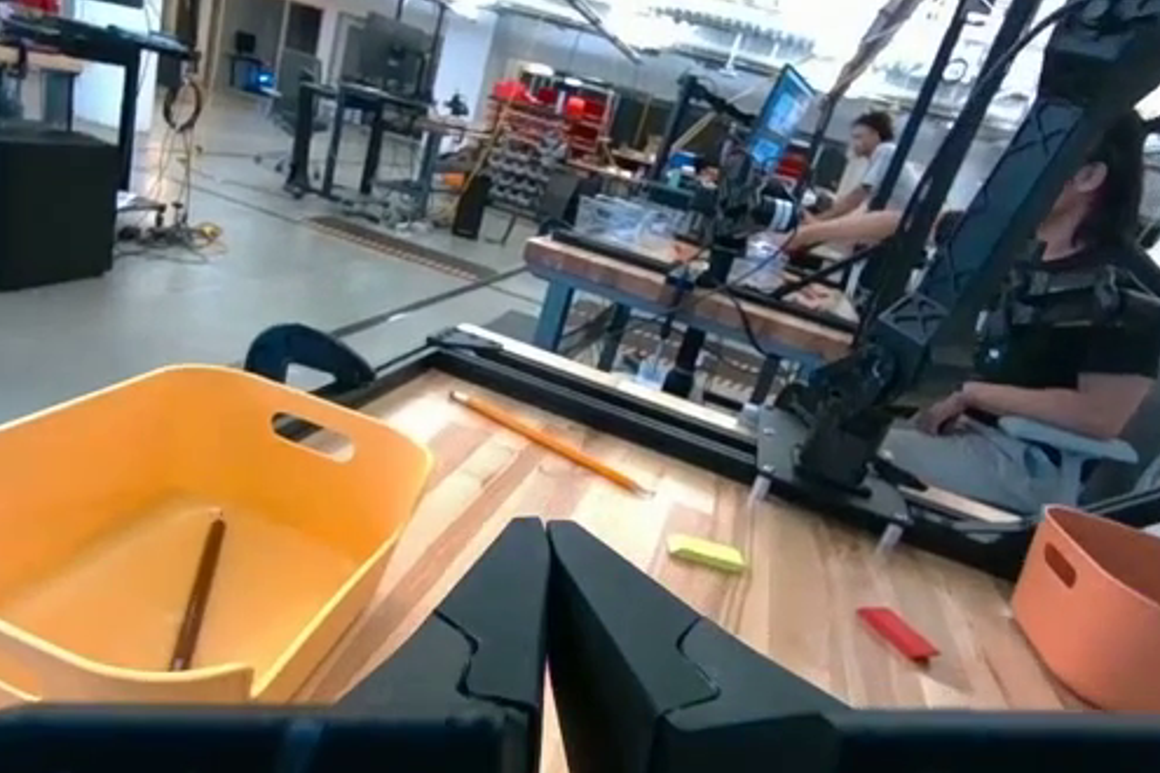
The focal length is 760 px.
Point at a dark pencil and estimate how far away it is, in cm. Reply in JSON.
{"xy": [193, 628], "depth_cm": 31.9}
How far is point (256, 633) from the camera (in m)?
0.328
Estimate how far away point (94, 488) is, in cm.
33.9
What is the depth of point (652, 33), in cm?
451.2
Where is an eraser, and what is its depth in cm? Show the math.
Pixel: (882, 617)
Edge pixels: (870, 608), (927, 659)
Apparent span = sqrt((927 - 870)^2 + (659 - 608)^2) = 76 px
Physical span: about 4.4 cm
Depth = focal length * physical span / apparent span = 760 * 4.4 / 76 = 44.0 cm
